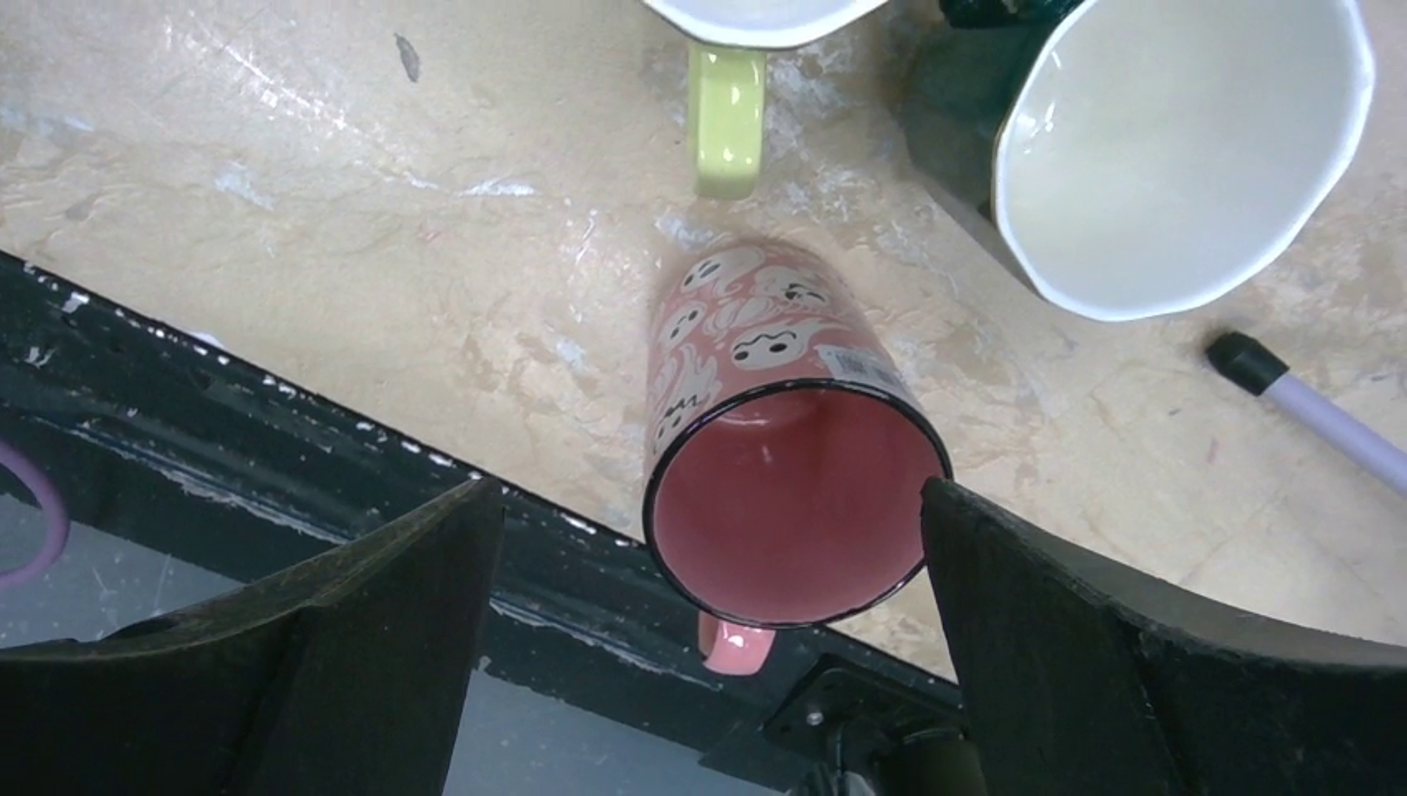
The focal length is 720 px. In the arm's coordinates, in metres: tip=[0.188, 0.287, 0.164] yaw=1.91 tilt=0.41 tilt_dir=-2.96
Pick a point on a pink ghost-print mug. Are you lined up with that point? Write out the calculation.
Pink ghost-print mug: at (780, 481)
Spot straight below the gripper: (698, 448)
Error right in the picture ~ 0.034 m
Error up in the picture ~ -0.052 m
Picture right, in the arm's axes = (cos(yaw), sin(yaw)) = (cos(1.91), sin(1.91)) = (-0.333, 0.943)
Picture up, in the arm's axes = (-sin(yaw), cos(yaw)) = (-0.943, -0.333)
Move = error right * picture right + error up * picture up = 0.034 * (-0.333, 0.943) + (-0.052) * (-0.943, -0.333) = (0.038, 0.049) m
Goal = tip + move = (0.188, 0.287) + (0.038, 0.049) = (0.226, 0.336) m
Distance to move = sqrt(0.038**2 + 0.049**2) = 0.062 m
Lined up (within 0.02 m)? 0.062 >= 0.02, so no
